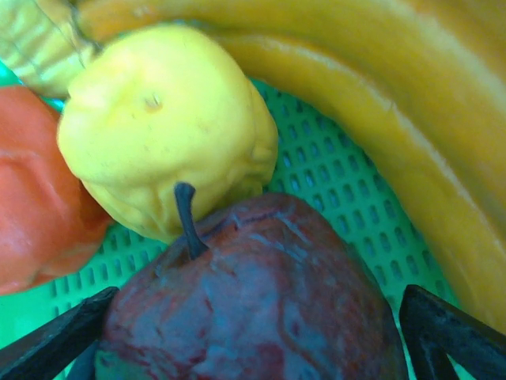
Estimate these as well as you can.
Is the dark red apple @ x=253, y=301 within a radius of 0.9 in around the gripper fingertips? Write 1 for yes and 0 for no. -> 0
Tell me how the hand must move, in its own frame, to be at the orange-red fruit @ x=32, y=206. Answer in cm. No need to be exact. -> It's 7 cm left, 3 cm up and 1 cm forward.
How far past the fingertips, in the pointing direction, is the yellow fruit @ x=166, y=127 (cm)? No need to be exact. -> Roughly 1 cm.
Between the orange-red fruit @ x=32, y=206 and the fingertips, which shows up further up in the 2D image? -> In the 2D image, the orange-red fruit @ x=32, y=206 appears further up.
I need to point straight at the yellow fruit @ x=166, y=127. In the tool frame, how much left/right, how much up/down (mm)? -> To center the yellow fruit @ x=166, y=127 on the tool axis, the gripper moves 26 mm left and 52 mm up.
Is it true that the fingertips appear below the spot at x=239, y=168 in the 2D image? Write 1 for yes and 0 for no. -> 1.
